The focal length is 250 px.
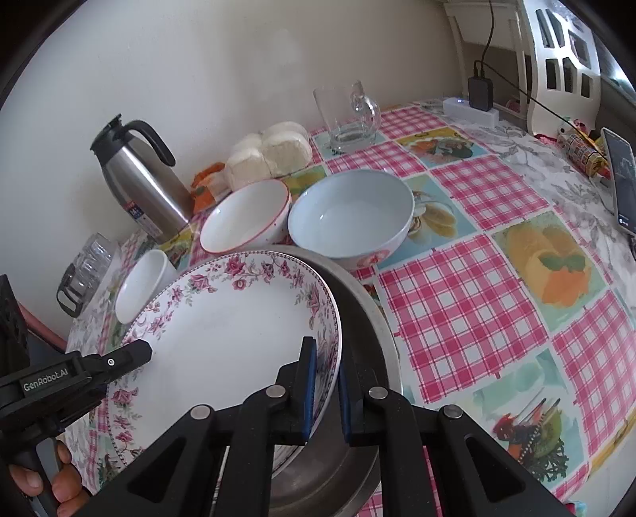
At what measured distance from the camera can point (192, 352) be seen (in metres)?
0.17

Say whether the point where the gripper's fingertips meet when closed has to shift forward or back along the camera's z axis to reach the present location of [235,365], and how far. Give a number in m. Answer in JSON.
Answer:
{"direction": "forward", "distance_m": 0.024}

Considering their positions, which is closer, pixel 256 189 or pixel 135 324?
pixel 135 324

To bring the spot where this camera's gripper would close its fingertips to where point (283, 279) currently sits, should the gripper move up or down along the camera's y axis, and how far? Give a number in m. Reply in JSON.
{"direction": "up", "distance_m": 0.037}

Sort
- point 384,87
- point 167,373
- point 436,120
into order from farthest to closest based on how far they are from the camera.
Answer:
point 384,87, point 436,120, point 167,373

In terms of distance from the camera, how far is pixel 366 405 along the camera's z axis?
72mm

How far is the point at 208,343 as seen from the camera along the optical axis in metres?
0.17

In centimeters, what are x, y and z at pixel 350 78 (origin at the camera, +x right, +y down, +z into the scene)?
(6.6, -46.7, 42.1)

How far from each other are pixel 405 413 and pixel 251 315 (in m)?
0.14

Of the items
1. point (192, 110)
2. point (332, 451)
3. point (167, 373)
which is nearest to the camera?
point (332, 451)

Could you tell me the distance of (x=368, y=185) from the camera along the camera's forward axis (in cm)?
23.1

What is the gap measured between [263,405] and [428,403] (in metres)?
0.14

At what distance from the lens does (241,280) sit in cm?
18.6

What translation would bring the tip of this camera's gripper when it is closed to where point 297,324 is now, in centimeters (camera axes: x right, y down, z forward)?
(-1.7, -0.9, 2.3)

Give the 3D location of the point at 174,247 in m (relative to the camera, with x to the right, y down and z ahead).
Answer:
(-0.275, -0.062, 0.393)

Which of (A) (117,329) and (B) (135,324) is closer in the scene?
(B) (135,324)

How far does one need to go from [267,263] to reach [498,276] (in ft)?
0.65

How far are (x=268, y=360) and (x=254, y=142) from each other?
0.37m

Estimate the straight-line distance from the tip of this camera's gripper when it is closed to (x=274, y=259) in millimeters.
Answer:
75

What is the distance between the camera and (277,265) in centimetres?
17.0

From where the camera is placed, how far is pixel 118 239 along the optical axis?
568 millimetres

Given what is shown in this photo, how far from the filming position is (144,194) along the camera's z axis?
34.0cm

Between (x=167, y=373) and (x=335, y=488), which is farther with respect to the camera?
(x=167, y=373)

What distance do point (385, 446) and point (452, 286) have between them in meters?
0.17

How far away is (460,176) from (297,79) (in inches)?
16.49

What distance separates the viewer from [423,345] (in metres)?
0.17

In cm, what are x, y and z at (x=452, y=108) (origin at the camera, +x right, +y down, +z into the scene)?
(26.0, -34.4, 34.8)
